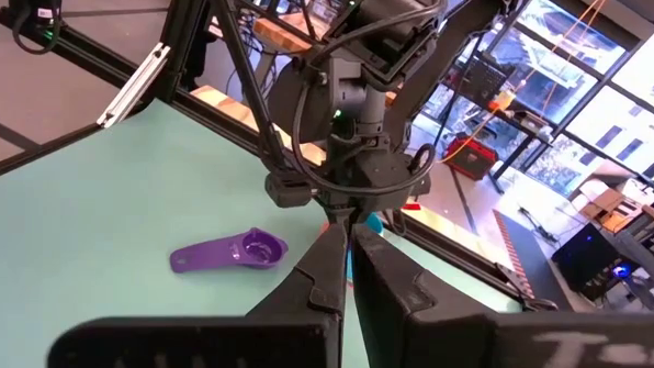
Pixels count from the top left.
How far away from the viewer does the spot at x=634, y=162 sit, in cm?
Approximately 379.9 cm
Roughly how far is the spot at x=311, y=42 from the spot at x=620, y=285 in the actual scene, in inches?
Approximately 123.4 in
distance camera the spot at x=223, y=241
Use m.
Approximately 0.405 m
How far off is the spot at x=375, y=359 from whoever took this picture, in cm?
Approximately 7.9 cm
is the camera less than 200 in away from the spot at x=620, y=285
Yes
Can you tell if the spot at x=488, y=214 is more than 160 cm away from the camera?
Yes
